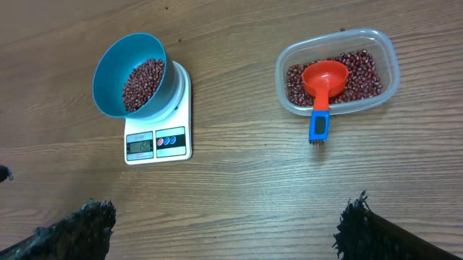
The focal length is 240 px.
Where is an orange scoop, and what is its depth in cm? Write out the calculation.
Pixel: (325, 75)
Edge pixels: (308, 92), (347, 75)
Size in pixels = sqrt((347 - 308)**2 + (92 - 75)**2) = 43 px
True size ~ 5.9 cm
Distance = focal length * true size / size in pixels = 240 * 5.9 / 43 = 32.9 cm
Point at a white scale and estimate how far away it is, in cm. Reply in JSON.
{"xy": [158, 133], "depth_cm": 46.6}
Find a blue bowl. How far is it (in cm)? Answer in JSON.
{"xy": [139, 47], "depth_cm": 46.6}
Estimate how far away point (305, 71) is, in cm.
36.9
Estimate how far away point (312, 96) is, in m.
0.36
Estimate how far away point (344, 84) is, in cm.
33.8
